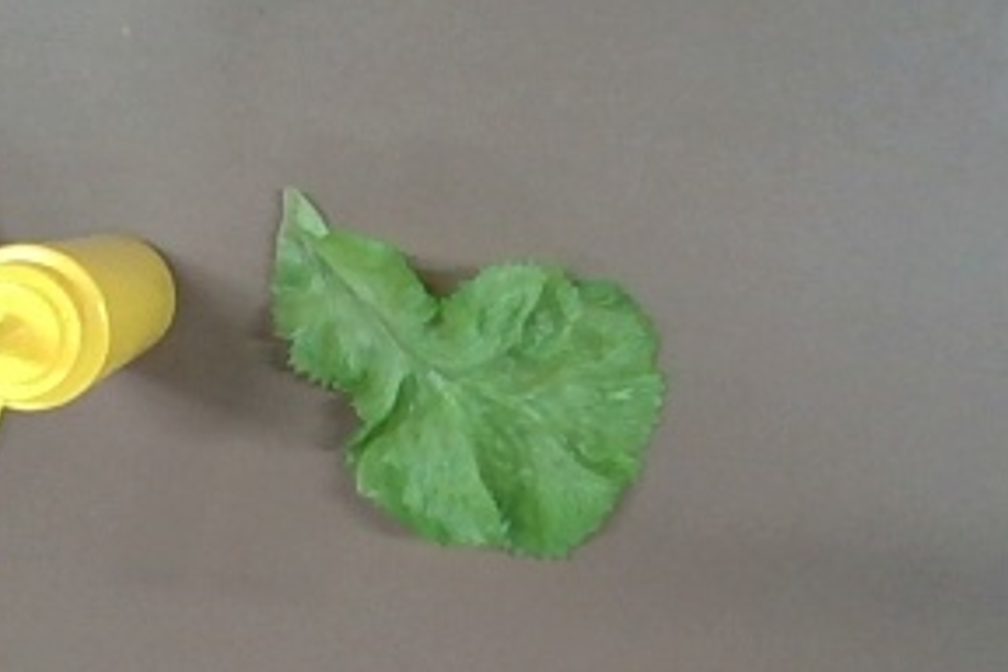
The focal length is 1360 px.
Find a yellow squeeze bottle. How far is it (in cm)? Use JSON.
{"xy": [43, 316], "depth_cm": 37.3}
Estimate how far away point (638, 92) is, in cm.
49.7
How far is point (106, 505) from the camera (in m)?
0.540
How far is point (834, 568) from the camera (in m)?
0.533
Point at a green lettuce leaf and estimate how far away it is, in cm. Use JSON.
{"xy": [502, 393], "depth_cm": 51.5}
